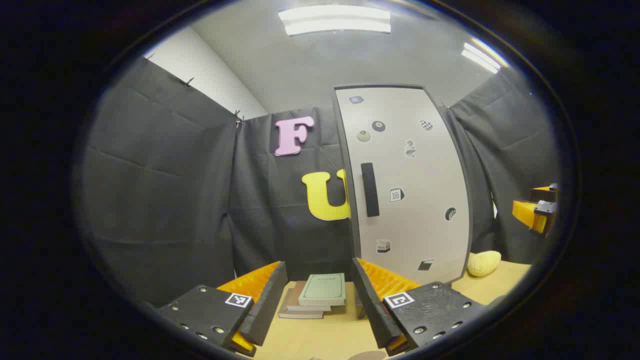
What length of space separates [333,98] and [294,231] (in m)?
0.818

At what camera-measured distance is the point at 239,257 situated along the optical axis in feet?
2.859

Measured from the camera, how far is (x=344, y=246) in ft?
2.812

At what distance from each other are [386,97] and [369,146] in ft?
0.893

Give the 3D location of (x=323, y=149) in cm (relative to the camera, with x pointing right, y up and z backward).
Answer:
(3.5, 25.2, -105.9)

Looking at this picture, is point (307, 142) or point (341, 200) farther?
point (307, 142)

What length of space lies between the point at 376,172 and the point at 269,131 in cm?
99.4

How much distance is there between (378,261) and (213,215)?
0.941 meters

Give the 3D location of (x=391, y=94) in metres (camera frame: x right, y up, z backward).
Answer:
(0.286, 0.393, -0.493)

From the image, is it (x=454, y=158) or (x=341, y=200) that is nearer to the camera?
(x=454, y=158)

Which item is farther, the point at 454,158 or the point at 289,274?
the point at 289,274

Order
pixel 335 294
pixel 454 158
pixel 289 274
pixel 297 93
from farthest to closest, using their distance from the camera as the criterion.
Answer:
pixel 297 93, pixel 289 274, pixel 335 294, pixel 454 158

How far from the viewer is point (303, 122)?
1.141 metres

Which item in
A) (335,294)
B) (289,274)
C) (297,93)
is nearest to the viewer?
(335,294)

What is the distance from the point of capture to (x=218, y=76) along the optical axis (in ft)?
3.977

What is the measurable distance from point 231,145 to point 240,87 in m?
1.429

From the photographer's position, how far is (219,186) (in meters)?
0.936

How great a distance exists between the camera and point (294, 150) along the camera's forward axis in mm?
1077

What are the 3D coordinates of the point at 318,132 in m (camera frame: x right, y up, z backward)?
(-0.002, 0.407, -1.112)

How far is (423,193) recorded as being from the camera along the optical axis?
39.8cm

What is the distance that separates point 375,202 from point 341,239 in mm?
583

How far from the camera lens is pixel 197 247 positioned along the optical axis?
0.617m

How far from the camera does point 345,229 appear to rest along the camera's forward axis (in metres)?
0.882
